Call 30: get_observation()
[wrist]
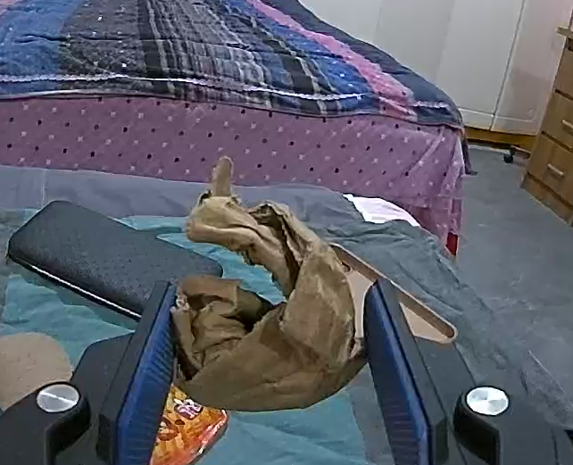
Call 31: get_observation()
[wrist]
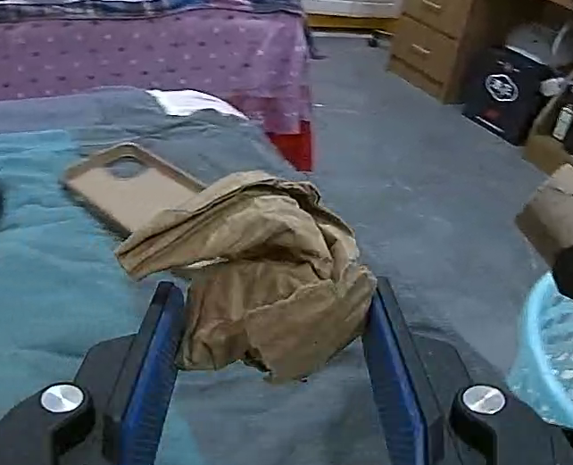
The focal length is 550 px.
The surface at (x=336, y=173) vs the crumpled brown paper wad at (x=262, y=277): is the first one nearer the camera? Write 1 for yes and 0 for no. 0
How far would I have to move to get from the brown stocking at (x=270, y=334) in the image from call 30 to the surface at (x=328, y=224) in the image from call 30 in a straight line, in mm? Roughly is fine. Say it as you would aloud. Four hundred eighteen millimetres
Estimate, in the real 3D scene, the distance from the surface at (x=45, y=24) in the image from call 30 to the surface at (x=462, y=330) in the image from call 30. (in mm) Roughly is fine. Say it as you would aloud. Nine hundred sixty-two millimetres
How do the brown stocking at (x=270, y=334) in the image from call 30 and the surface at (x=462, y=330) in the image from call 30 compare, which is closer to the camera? The brown stocking at (x=270, y=334) in the image from call 30
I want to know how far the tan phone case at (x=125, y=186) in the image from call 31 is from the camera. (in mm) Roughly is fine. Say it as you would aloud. Three hundred ninety-five millimetres
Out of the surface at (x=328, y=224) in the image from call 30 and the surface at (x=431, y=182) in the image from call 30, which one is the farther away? The surface at (x=431, y=182) in the image from call 30
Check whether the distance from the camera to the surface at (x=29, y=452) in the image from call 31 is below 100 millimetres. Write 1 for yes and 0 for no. 1
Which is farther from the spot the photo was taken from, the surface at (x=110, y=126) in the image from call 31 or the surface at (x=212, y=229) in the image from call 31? The surface at (x=110, y=126) in the image from call 31
